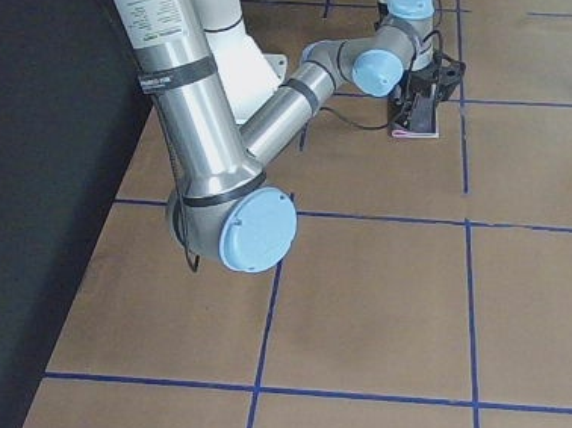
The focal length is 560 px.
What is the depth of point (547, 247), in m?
1.20
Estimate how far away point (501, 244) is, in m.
1.21
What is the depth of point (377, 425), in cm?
98.3
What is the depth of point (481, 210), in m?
1.26
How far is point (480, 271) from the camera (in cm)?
116.6
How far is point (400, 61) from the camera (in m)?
0.93
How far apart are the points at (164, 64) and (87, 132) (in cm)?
79.2
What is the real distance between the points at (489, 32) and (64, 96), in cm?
113.6
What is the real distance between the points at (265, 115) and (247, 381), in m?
0.48
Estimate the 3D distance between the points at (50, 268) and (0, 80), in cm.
42.3
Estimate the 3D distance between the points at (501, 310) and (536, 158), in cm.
43.5
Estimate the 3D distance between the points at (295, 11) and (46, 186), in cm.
91.2
